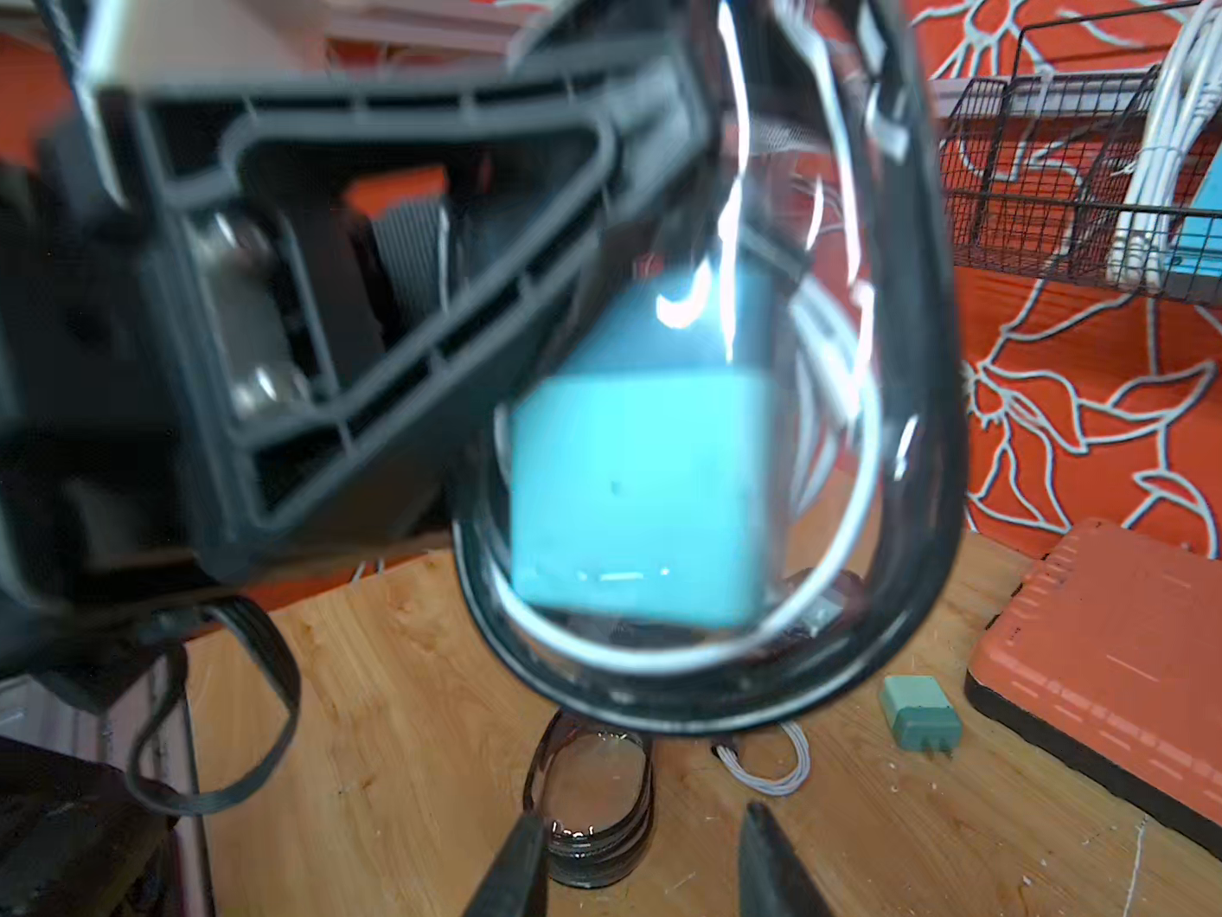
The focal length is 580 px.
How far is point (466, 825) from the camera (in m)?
0.361
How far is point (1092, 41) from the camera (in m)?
0.481
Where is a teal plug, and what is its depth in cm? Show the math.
Location: (925, 726)
Opposite edges: (884, 712), (957, 715)
Span in pixels = √((957 - 884)² + (715 - 712)²) = 73 px
Actual span ≈ 4.9 cm
Distance = focal length × actual span / span in pixels = 580 × 4.9 / 73 = 38.9 cm
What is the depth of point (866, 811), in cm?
37.3
